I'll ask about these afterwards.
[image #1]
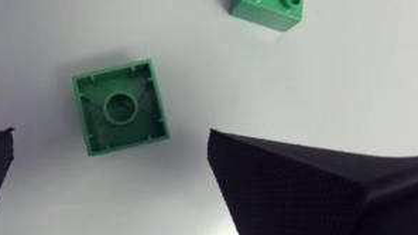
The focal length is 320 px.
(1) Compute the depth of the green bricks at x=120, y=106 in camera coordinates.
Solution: The green bricks at x=120, y=106 sits about 0.126 metres away.
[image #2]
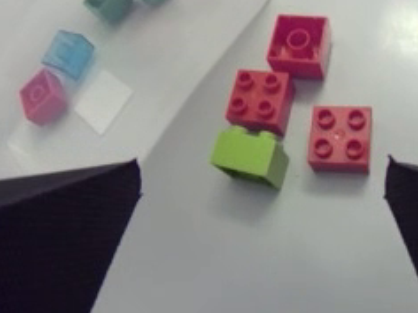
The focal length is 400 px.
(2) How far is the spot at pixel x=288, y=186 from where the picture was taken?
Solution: 0.221 metres, roughly.
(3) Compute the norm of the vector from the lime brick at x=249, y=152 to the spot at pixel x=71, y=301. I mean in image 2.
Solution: 0.136 metres
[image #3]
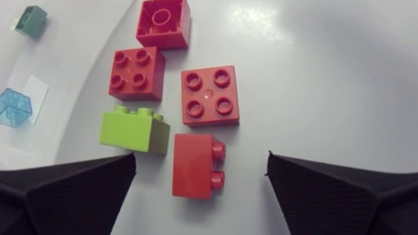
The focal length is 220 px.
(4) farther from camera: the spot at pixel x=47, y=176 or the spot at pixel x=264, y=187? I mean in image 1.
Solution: My answer is the spot at pixel x=47, y=176.
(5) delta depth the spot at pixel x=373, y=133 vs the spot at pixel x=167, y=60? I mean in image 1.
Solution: Close to 0.027 metres.
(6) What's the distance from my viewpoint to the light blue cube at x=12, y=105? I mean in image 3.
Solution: I'd estimate 0.144 metres.
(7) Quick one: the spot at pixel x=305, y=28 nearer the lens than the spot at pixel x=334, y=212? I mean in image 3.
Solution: No
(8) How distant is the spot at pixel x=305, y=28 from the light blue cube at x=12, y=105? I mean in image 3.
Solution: It's about 0.253 metres.
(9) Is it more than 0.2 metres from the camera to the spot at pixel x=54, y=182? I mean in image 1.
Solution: No
